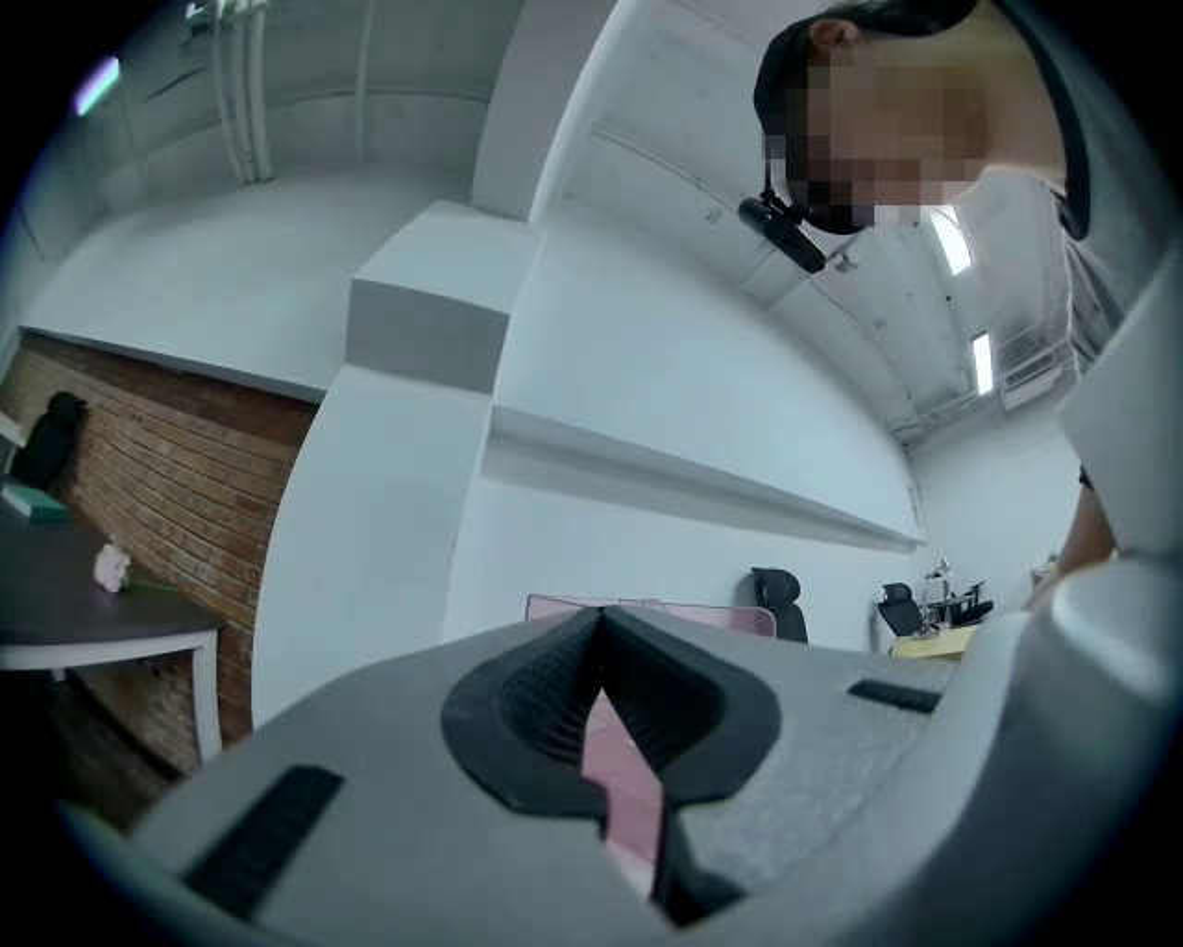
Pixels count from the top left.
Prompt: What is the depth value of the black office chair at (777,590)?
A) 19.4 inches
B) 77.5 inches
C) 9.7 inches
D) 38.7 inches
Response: D)

